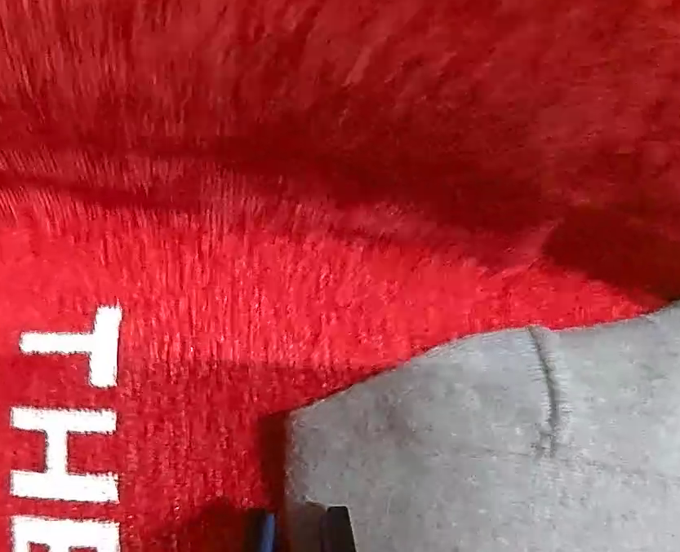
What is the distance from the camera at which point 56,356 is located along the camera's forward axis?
14.2 cm

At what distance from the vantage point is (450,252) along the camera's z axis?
0.603ft

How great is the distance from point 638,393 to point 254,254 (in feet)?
0.52

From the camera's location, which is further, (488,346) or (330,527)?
(488,346)

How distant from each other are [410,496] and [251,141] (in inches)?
4.43

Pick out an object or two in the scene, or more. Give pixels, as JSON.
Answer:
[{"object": "red garment", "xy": [212, 163]}]

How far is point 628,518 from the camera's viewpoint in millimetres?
152

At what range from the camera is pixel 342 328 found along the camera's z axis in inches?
6.48

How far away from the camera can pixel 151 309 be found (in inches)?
6.07

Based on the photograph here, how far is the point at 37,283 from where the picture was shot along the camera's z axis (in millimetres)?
149

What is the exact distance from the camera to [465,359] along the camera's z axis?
165mm

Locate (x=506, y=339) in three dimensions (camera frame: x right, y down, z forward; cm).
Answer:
(6.0, 2.1, 17.4)

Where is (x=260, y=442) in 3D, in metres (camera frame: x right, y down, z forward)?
(-0.024, 0.049, 0.144)

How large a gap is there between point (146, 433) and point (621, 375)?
7.00 inches

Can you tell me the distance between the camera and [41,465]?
0.13 meters

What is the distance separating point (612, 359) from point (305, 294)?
12.6 cm
